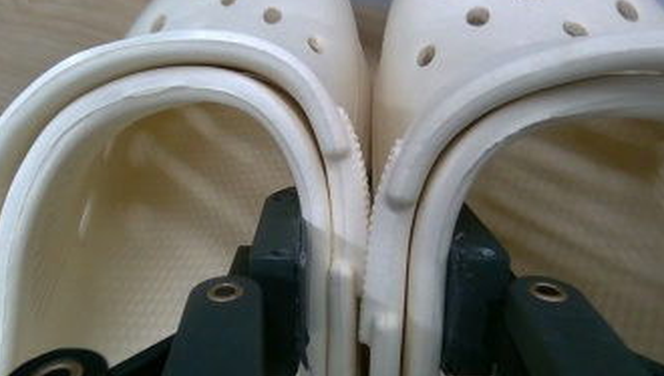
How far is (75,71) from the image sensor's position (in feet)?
0.287

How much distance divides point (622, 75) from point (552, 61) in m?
0.013

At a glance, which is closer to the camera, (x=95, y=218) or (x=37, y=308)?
(x=37, y=308)

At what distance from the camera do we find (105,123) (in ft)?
0.303

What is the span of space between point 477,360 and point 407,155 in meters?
0.038

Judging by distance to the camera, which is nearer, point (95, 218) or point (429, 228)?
point (429, 228)

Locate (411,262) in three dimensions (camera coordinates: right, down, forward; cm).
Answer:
(1.5, 1.4, 8.0)

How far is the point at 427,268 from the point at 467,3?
7.7 centimetres

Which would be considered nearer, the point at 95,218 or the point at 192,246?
the point at 95,218

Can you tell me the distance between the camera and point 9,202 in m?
0.091

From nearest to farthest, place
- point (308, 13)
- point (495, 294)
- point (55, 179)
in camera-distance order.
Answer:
point (495, 294) → point (55, 179) → point (308, 13)

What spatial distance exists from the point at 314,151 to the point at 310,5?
8.1cm

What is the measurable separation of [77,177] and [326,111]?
7.2 cm

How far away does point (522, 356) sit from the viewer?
67mm

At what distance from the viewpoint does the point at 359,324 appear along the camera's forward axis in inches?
3.24

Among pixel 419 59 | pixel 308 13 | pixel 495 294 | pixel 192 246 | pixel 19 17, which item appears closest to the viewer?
pixel 495 294

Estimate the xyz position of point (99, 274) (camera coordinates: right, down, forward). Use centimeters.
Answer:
(-8.4, 3.1, 15.6)

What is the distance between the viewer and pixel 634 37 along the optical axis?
0.071 m

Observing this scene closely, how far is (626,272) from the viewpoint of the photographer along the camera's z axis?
13.9cm

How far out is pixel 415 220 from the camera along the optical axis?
0.080 m

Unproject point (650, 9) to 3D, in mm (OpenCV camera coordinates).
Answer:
(80, -45, 111)

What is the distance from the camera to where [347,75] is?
0.143m
